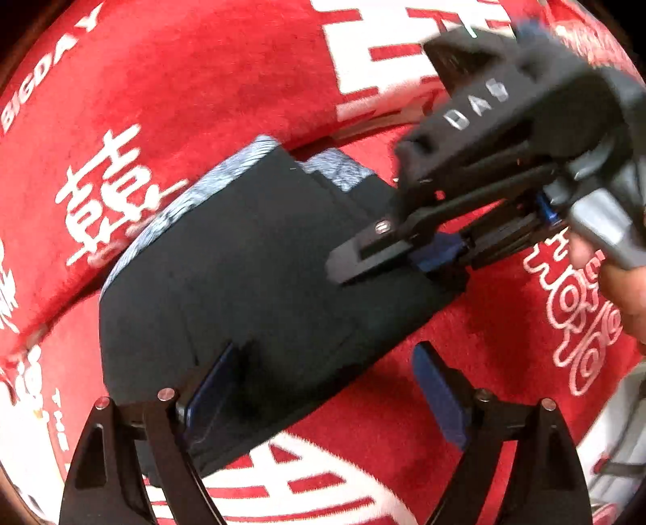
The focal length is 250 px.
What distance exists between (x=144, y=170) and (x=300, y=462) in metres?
0.261

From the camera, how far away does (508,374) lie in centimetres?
12.6

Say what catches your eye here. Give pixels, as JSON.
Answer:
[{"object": "folded pants", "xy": [250, 258]}]

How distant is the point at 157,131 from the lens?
0.152 metres

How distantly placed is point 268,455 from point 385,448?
0.072 metres

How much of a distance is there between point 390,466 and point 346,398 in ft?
0.180

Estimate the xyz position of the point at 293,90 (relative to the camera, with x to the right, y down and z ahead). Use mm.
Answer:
(-28, -163, 178)

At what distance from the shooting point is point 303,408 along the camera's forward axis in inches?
5.02

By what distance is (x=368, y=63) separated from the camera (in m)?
0.175

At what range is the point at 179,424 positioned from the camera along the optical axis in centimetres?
6.5

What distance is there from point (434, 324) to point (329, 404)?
8.0 cm

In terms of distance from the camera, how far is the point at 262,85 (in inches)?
6.48

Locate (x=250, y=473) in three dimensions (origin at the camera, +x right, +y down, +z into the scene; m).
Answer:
(-0.048, 0.130, 0.118)

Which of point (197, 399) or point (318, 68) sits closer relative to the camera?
point (197, 399)

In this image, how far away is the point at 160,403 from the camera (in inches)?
2.72

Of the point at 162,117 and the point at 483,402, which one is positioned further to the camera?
the point at 162,117

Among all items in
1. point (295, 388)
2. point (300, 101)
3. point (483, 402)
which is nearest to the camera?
point (483, 402)

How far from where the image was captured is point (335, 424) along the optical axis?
0.128 m
